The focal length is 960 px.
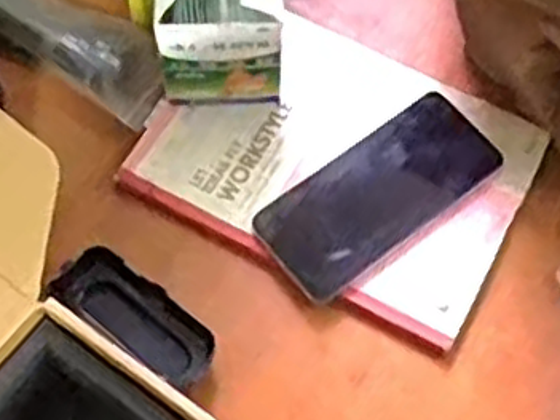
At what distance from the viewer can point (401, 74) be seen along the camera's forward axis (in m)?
0.70

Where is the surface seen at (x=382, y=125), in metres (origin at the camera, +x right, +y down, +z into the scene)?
(0.071, -0.059, 0.667)

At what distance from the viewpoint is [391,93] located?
2.251 ft

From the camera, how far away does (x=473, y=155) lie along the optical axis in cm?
65.1

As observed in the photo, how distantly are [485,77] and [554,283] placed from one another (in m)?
0.16

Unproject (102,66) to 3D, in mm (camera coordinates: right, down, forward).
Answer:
(-124, -100, 666)

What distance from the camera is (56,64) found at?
0.67 meters

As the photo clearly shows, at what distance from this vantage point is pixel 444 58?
711mm

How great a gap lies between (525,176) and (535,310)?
0.10 meters

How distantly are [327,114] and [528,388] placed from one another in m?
0.23

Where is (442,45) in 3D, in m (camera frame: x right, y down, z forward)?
(0.122, -0.124, 0.717)

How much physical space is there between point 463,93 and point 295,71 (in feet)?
0.40

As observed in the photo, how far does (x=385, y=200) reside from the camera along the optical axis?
0.64 m

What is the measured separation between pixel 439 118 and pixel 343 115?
0.220 feet

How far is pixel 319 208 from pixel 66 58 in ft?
0.68

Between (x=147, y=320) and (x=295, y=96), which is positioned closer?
(x=147, y=320)

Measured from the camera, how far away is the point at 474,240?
0.64 m

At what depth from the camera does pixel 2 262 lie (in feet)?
1.73

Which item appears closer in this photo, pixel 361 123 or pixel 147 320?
pixel 147 320

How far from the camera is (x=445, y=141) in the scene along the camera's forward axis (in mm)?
654

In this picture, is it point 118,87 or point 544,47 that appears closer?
point 544,47
